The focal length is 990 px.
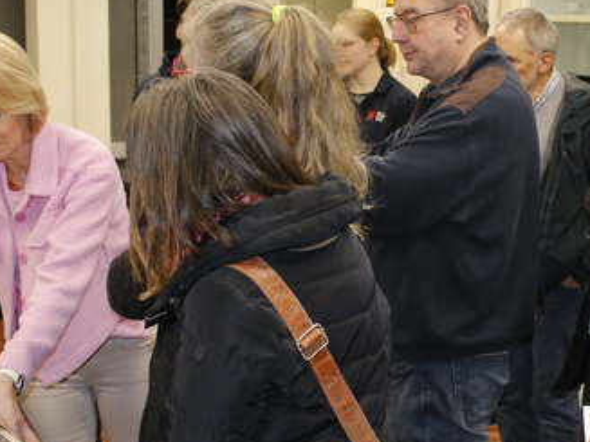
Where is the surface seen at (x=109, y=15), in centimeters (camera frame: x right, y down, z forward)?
(-129, -144, 715)

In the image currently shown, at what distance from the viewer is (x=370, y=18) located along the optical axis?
150 inches

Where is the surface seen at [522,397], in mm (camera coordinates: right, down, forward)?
(756, 588, 3236)

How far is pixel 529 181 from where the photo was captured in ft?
7.39

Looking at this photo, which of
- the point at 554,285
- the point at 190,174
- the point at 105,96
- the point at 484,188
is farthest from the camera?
the point at 105,96

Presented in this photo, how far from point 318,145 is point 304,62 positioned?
16 cm

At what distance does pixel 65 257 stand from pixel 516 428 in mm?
1789

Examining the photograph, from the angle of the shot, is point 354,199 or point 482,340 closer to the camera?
point 354,199

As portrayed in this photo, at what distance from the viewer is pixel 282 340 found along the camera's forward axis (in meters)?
1.35

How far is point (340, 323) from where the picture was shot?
1433mm

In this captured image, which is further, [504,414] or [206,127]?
[504,414]

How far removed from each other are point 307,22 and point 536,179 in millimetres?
706

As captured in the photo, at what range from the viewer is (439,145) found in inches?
82.4

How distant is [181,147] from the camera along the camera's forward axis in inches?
55.8

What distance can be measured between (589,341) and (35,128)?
1.47 m

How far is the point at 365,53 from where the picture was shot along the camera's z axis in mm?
3723

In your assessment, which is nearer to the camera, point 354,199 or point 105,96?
point 354,199

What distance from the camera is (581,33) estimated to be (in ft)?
14.7

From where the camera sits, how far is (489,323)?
7.14ft

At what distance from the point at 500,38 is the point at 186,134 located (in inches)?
90.9

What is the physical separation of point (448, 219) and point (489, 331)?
270mm

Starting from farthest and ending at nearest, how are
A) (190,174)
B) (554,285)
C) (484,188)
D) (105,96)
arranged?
(105,96), (554,285), (484,188), (190,174)

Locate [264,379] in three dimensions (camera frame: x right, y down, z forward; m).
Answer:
(-0.04, 0.21, 1.35)
